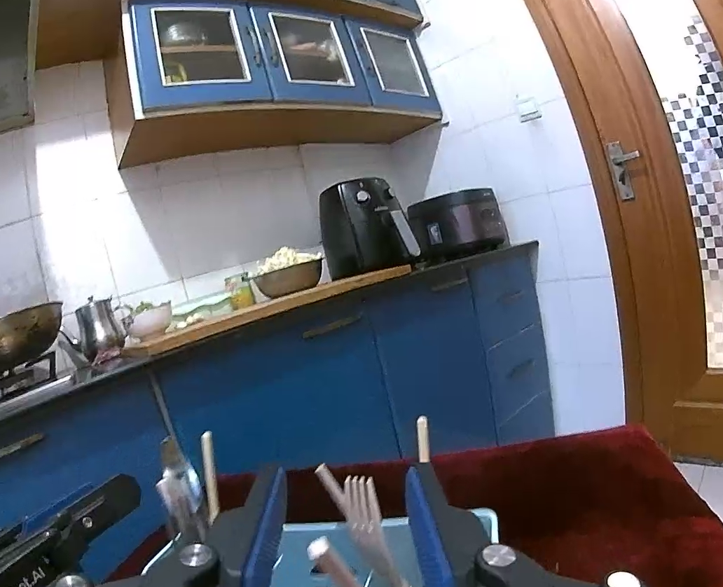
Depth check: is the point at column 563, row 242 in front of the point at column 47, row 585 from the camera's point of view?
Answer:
Nope.
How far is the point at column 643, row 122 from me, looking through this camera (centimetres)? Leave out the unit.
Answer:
100.9
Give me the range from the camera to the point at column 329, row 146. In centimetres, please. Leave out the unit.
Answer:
155.4
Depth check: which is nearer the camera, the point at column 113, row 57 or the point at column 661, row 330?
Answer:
point at column 113, row 57
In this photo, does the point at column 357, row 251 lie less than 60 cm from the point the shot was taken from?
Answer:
Nope.
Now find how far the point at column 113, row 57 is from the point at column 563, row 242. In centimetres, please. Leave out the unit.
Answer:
149.4
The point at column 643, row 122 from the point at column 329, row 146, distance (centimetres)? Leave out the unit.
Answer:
108.9
